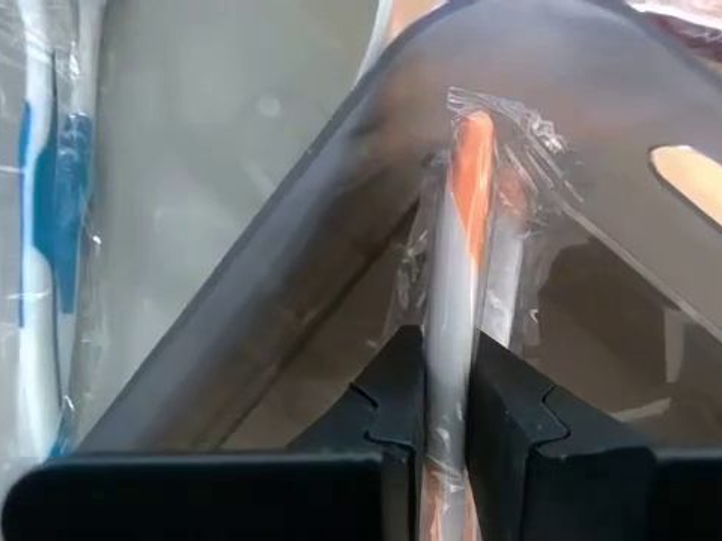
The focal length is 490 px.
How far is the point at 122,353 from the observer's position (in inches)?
6.26

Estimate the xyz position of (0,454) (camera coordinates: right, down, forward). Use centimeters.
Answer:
(-11.7, 6.0, 17.0)

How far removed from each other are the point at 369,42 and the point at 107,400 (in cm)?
13.5

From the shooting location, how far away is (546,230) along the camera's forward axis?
13.8cm

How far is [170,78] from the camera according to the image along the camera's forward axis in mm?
148

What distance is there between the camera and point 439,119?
139 mm

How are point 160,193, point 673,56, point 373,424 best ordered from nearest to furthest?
point 373,424, point 673,56, point 160,193

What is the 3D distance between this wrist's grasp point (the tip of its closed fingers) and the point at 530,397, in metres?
0.038

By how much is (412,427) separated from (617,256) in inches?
4.00

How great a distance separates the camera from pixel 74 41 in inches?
5.52

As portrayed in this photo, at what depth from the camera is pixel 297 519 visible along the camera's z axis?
3.6 centimetres

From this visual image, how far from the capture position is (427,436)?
0.087 meters

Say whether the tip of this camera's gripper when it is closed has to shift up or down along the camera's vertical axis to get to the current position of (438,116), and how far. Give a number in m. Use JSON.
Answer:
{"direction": "up", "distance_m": 0.062}

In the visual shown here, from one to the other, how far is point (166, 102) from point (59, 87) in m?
0.027

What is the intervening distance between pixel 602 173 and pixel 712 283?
0.044 metres

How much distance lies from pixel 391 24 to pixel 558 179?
0.065m

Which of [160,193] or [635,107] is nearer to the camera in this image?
[635,107]

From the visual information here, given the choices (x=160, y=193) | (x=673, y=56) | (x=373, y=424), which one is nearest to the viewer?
(x=373, y=424)

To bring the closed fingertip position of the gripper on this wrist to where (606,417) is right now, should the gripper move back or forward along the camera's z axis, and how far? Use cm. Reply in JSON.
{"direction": "back", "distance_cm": 4.3}

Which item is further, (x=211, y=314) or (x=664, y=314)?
(x=211, y=314)

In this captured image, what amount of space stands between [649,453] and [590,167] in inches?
4.47

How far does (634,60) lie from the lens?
128 mm

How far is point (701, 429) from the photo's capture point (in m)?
0.134

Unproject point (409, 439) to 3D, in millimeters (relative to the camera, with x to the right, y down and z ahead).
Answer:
(6, 21, 60)

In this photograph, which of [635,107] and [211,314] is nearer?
[635,107]

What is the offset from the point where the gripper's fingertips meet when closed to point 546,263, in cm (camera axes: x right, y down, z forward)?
(3.4, -1.9, 3.1)

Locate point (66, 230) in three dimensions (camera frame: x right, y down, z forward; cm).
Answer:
(-8.4, -1.1, 14.7)
